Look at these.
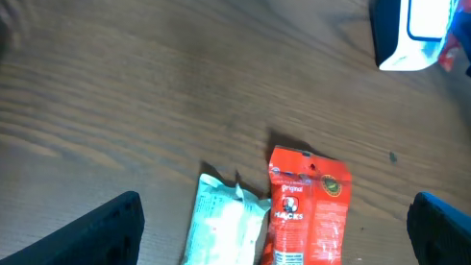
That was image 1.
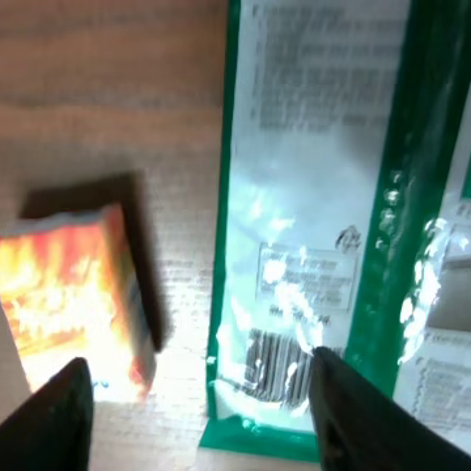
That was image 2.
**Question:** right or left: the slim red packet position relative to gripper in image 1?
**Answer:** Right

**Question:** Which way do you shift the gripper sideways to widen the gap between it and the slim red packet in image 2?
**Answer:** Right

